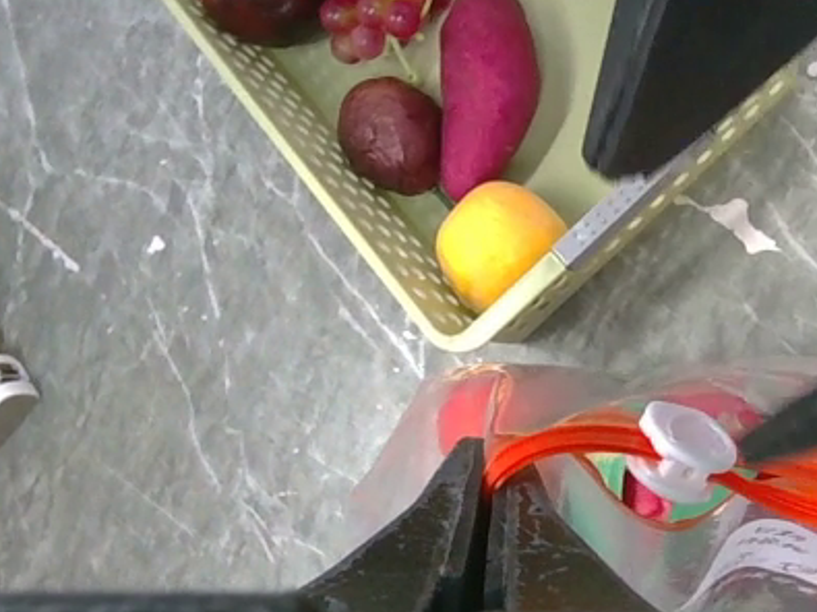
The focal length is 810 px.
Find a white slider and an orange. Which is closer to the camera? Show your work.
White slider: at (693, 447), depth ≈ 12.4 cm
Orange: at (501, 228), depth ≈ 37.1 cm
Depths: 12.4 < 37.1
Answer: white slider
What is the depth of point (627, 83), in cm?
10.4
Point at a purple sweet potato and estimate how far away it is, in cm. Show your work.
Location: (487, 48)
Endpoints: (443, 89), (538, 89)
Apparent span = 538 − 443 = 95 px
Physical span ≈ 4.7 cm
Depth = focal length × physical span / apparent span = 810 × 4.7 / 95 = 40.1 cm
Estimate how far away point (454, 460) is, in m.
0.13
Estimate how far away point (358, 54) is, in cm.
42.0
